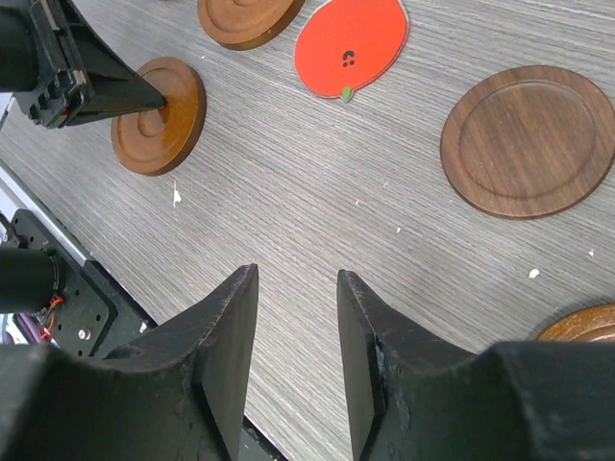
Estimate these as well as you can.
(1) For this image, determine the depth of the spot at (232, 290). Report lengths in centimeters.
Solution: About 11.6 cm
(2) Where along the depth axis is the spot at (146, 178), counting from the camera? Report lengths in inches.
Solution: About 15.0 in
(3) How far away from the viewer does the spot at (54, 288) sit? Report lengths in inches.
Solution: About 15.4 in
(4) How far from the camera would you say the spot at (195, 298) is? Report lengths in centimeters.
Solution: About 33.6 cm
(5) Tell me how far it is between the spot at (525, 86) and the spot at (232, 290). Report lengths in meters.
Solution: About 0.216 m
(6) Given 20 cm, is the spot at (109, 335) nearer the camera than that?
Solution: No
